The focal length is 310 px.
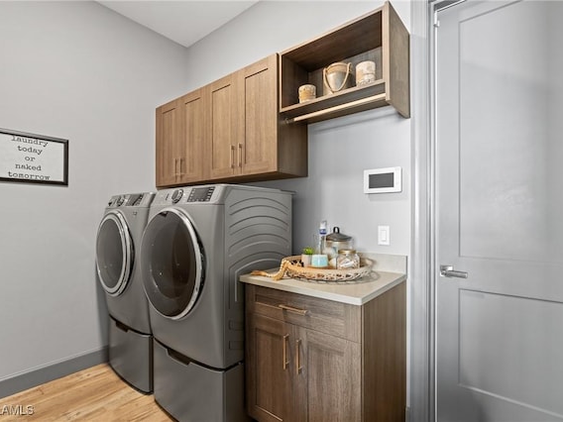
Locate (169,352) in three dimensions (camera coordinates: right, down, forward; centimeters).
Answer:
(-68, 86, 186)

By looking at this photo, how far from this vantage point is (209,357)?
1.60 metres

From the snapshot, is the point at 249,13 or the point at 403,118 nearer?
the point at 403,118

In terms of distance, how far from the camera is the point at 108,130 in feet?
8.22

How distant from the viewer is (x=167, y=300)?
5.80 feet

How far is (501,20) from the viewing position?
1509 millimetres

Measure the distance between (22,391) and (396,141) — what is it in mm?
2900

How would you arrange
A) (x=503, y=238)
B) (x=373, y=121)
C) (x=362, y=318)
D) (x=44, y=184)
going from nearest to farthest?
(x=362, y=318), (x=503, y=238), (x=373, y=121), (x=44, y=184)

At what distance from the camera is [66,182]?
2.27 m

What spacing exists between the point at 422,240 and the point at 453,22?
3.91 ft

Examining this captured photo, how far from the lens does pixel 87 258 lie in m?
2.40

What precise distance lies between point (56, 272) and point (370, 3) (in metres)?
2.78

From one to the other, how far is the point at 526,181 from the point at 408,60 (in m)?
0.88

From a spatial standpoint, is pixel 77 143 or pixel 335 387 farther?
pixel 77 143

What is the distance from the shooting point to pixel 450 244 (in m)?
1.65

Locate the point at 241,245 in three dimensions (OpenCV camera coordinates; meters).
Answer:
(-0.22, 0.19, 1.69)

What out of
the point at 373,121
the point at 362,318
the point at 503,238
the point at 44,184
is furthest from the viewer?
the point at 44,184

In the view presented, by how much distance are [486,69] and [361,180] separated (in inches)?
32.8

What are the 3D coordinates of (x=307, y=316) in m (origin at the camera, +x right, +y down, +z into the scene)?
(0.12, 0.49, 1.41)

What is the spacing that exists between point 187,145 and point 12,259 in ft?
4.62

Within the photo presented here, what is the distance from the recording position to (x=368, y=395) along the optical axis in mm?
1281

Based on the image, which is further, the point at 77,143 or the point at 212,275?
the point at 77,143

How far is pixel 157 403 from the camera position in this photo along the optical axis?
6.34 feet
